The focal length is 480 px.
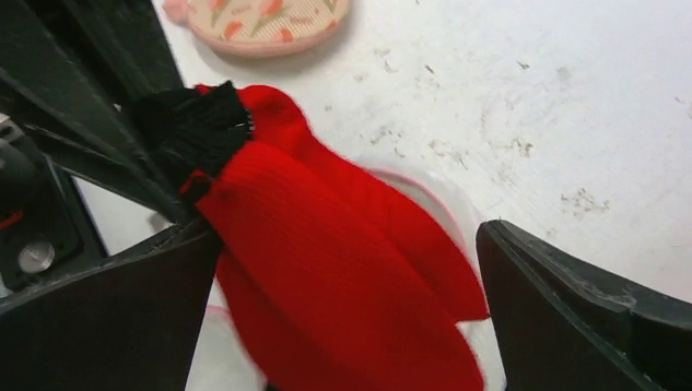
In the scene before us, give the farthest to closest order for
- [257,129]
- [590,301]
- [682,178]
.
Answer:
1. [682,178]
2. [257,129]
3. [590,301]

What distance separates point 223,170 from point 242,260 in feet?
0.08

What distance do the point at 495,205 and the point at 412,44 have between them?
198 millimetres

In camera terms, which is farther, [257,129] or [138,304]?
[257,129]

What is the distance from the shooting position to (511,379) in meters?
0.12

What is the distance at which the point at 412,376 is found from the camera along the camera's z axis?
14.4cm

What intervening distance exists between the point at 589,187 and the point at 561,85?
0.11 metres

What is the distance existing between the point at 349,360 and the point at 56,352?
8.7 cm

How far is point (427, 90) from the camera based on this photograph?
1.513 ft

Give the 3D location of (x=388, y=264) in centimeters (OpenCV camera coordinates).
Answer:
(1.2, 1.8, 12.9)

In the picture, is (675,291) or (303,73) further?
(303,73)

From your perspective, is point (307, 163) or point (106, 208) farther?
point (106, 208)

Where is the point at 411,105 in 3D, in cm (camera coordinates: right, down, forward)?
(6.4, -8.8, 45.6)

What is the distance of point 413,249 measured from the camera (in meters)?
0.15

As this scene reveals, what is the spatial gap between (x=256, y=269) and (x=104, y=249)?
1.184 feet

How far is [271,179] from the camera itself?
4.75 inches

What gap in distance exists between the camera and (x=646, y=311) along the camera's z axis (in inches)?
2.89

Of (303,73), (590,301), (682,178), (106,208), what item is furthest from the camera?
(303,73)

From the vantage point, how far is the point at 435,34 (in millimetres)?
492

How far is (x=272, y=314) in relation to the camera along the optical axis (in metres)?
0.15

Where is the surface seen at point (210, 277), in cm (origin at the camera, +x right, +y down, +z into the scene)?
(-4.1, 2.5, 14.7)

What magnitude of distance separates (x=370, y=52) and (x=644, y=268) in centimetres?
31.8

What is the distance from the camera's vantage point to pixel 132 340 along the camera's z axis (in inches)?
3.83
